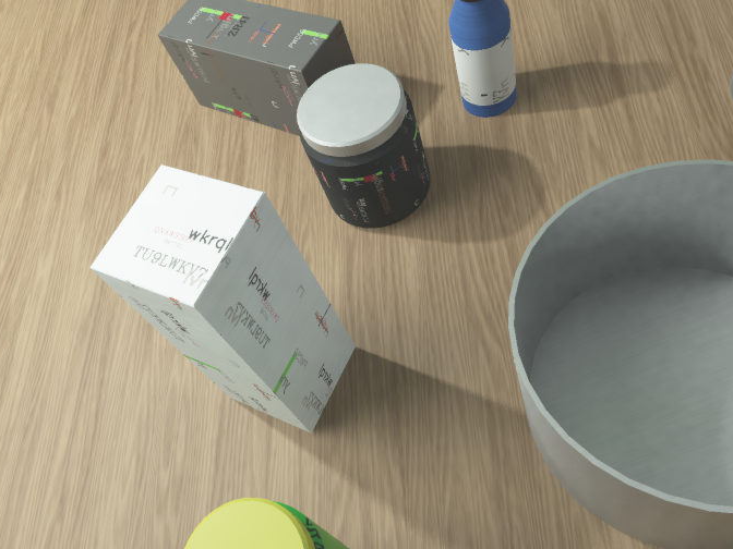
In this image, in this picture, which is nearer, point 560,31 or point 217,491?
point 217,491

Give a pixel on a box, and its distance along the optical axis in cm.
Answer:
[253,57], 59.9 cm

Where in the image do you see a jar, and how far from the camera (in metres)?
[364,145], 0.509 metres

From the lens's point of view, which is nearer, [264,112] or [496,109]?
[496,109]

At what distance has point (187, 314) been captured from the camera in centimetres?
37.3

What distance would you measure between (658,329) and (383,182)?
0.22m

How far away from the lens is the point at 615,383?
0.48m

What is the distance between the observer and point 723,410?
0.46 m

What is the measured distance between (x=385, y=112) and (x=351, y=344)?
171 millimetres

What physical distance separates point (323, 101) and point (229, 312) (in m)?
0.22

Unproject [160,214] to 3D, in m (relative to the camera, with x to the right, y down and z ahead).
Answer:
(-0.113, -0.033, 0.390)

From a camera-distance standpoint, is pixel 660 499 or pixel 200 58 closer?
pixel 660 499

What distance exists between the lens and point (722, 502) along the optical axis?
43.0 centimetres

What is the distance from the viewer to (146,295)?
1.242ft

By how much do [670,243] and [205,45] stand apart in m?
0.41

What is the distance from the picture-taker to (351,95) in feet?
1.74

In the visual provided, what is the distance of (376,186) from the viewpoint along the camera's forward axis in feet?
1.78

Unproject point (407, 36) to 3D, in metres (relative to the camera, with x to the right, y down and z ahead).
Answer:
(0.040, -0.233, 0.704)

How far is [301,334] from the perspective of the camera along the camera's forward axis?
1.512 ft
